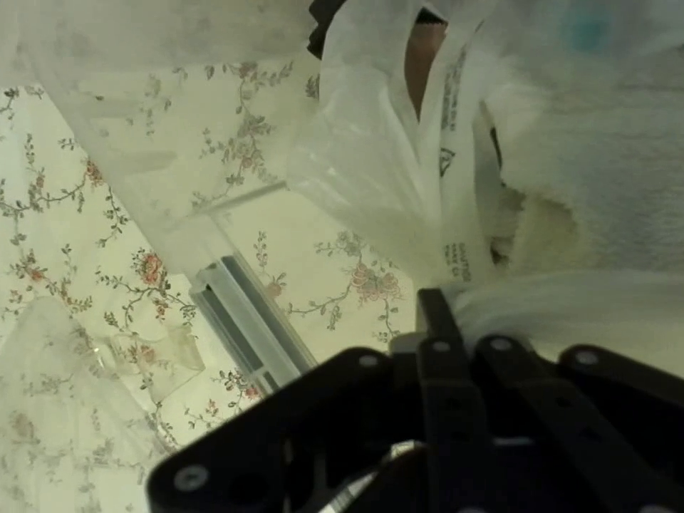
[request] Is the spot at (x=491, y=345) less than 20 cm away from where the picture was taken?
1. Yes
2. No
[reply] 1
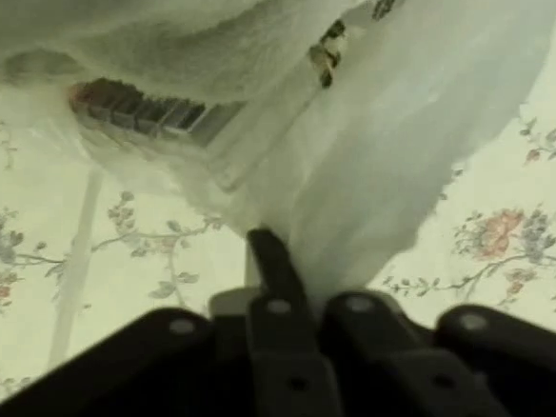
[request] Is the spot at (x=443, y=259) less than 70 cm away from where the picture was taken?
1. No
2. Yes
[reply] 2
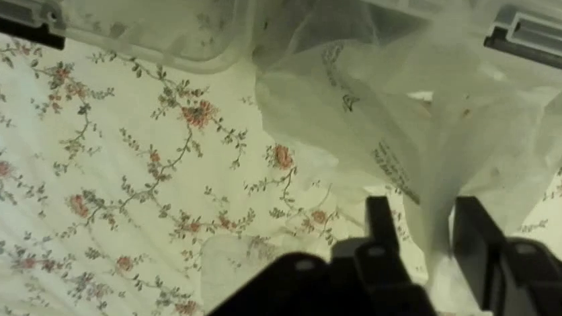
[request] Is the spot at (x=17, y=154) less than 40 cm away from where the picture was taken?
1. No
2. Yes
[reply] 1
